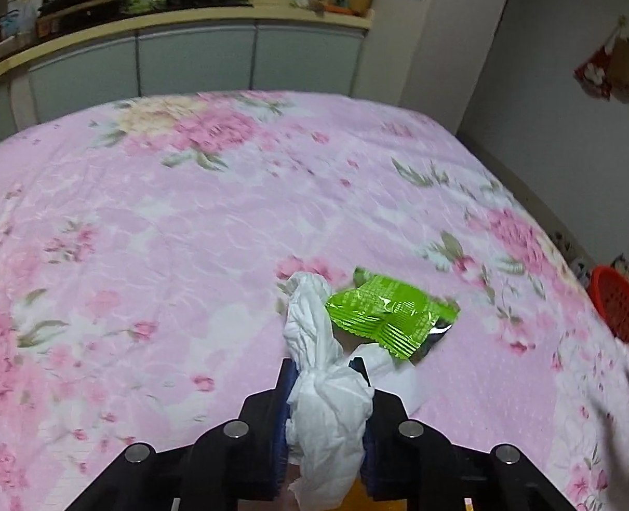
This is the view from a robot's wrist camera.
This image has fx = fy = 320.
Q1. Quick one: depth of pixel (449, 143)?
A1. It's about 369 mm away.

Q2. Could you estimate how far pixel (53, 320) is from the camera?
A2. Roughly 129 mm.

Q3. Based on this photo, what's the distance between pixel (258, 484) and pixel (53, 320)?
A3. My estimate is 150 mm.

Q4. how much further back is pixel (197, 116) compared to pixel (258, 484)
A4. It's 232 mm deeper.

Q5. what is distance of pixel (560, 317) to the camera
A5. It's about 189 mm away.

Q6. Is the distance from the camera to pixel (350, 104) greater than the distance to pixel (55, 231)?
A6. Yes.

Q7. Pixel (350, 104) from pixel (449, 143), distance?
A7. About 135 mm, straight-line.

